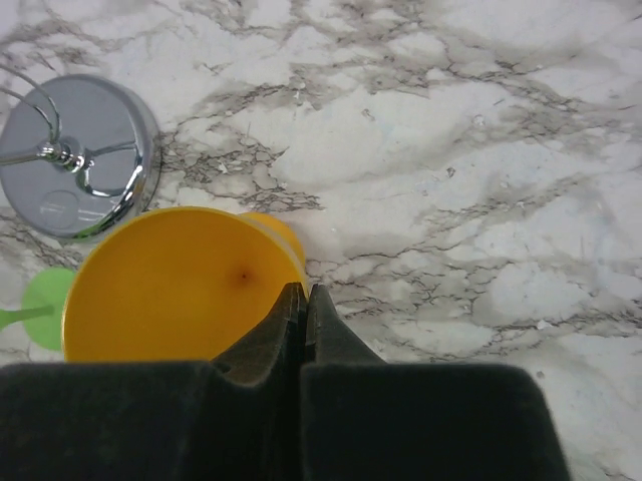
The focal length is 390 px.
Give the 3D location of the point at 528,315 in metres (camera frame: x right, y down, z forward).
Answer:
(0.153, 0.054, 0.293)

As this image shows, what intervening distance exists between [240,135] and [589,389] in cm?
33.4

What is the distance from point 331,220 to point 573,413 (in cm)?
23.1

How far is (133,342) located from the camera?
0.510ft

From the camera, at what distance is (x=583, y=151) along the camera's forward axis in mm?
291

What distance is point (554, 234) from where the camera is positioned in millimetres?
292

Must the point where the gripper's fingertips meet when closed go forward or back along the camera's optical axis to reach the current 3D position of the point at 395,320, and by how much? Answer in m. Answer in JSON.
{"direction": "forward", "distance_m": 0.158}

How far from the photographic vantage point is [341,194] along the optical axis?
316 millimetres

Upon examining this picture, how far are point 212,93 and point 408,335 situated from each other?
258 mm

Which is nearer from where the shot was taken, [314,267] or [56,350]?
[314,267]

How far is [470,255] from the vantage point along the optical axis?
0.30m

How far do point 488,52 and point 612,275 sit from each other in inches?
7.58

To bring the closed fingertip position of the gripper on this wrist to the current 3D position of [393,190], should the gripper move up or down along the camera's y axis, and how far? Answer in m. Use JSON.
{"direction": "up", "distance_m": 0.061}

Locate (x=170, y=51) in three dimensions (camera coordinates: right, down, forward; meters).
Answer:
(-0.135, -0.168, 0.342)

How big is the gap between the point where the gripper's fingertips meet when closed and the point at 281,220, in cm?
18.0

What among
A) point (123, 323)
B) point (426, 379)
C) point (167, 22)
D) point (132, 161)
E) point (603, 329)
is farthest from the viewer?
point (167, 22)

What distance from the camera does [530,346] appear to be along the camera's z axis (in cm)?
29.2

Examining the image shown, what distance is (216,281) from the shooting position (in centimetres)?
19.8

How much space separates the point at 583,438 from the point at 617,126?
23.2 centimetres

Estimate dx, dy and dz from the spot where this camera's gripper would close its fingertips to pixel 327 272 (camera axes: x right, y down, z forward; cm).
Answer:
(0.9, 0.3, 16.7)

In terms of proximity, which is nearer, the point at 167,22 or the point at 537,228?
the point at 537,228

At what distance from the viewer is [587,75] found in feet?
0.96

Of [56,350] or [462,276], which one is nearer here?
[462,276]

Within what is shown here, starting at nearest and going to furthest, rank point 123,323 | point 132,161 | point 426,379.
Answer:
point 426,379 < point 123,323 < point 132,161

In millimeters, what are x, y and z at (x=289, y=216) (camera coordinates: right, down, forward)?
(-28, -22, 321)

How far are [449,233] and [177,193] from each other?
0.749 feet

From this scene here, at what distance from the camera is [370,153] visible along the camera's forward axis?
314mm
